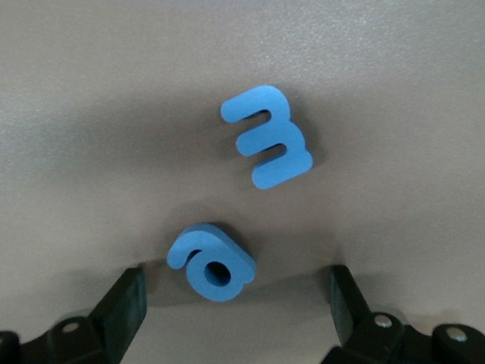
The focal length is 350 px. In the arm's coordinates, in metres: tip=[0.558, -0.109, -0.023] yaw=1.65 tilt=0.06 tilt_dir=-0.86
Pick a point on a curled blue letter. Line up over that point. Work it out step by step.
Curled blue letter: pixel (219, 268)
Spot straight below the gripper: (237, 275)
Error right in the picture ≈ -0.005 m
Error up in the picture ≈ 0.013 m
Picture right, in the arm's axes = (cos(yaw), sin(yaw)) = (cos(1.65), sin(1.65)) = (-0.079, 0.997)
Picture up, in the arm's axes = (-sin(yaw), cos(yaw)) = (-0.997, -0.079)
Move = error right × picture right + error up × picture up = -0.005 × (-0.079, 0.997) + 0.013 × (-0.997, -0.079) = (-0.013, -0.006) m
New position = tip + move = (0.558, -0.109) + (-0.013, -0.006) = (0.545, -0.115) m
Distance to move = √((-0.013)² + (-0.006)²) = 0.014 m
Lined up already (within 0.02 m)? 0.014 < 0.02, so yes
